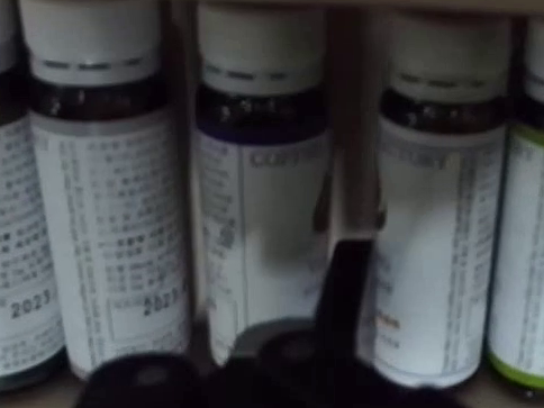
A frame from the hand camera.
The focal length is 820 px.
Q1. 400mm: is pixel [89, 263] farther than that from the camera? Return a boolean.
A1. False

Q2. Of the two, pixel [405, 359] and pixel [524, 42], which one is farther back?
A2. Pixel [405, 359]

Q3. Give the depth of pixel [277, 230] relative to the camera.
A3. 155mm

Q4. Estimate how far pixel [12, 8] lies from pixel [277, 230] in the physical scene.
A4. 58mm

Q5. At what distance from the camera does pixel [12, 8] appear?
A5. 149mm

